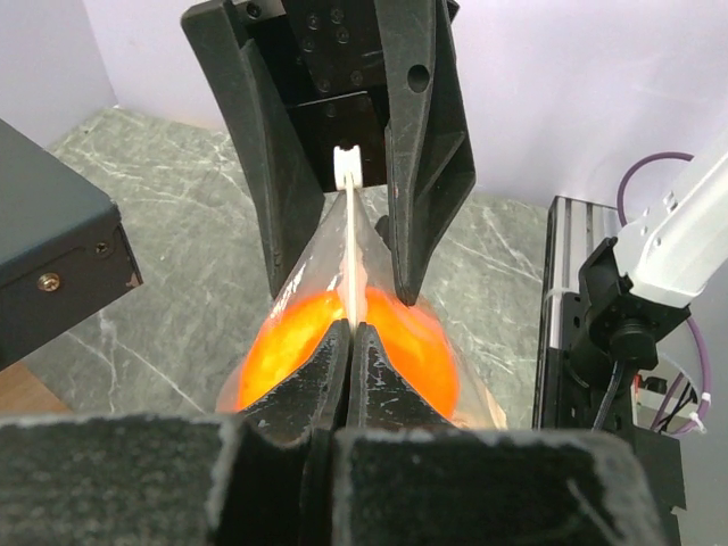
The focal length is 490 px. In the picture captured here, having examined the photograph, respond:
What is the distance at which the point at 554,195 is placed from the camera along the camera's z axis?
697mm

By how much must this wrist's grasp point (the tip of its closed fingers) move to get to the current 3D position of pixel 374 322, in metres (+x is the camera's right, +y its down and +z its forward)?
(0.006, -0.002, 0.012)

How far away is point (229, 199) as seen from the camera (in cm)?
65.1

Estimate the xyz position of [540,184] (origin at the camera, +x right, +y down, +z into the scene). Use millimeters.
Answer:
(252, -125, 691)

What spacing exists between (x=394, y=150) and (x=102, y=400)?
401 millimetres

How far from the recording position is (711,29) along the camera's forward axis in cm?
50.7

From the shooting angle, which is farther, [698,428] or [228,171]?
[228,171]

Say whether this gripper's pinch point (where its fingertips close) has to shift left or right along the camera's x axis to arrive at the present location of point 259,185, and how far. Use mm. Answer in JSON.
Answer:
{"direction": "left", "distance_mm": 40}

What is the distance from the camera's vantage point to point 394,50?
0.558 ft

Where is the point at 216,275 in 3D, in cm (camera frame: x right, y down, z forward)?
(-16.6, 0.3, 56.0)

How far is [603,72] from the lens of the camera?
1.860 feet

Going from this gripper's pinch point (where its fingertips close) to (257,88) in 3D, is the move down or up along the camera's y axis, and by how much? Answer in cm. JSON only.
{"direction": "up", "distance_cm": 9.0}

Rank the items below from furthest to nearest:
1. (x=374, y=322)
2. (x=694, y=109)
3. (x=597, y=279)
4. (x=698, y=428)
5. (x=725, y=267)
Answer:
(x=725, y=267) > (x=694, y=109) > (x=698, y=428) > (x=597, y=279) > (x=374, y=322)

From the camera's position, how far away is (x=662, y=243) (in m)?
0.34

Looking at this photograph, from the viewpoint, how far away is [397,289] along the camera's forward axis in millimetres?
178

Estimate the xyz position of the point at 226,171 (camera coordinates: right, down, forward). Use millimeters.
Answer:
(-192, -143, 694)

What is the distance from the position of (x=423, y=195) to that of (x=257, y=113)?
0.07m

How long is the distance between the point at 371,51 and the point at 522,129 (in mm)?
502

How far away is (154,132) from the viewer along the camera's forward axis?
2.454 feet

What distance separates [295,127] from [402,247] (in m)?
0.09

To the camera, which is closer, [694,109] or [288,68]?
[288,68]

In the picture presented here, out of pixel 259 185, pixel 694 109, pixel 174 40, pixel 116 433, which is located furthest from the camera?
pixel 174 40

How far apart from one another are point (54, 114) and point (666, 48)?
79.5cm

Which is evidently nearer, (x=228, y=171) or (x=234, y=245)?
(x=234, y=245)

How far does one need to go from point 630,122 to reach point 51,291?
0.64m

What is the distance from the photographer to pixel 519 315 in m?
0.55

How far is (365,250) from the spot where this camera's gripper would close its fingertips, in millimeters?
35
